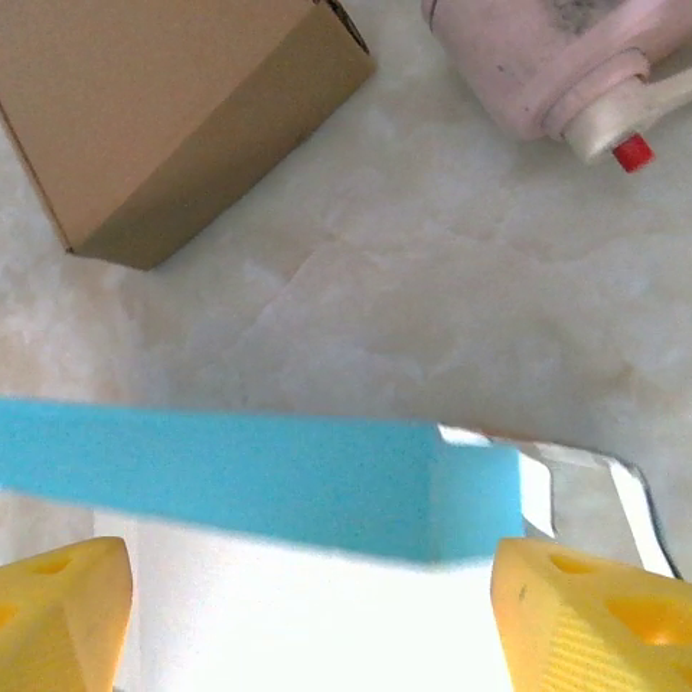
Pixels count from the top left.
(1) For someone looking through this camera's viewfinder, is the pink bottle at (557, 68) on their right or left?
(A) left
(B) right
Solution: (B)
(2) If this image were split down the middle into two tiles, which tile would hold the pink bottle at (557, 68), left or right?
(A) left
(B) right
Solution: (B)
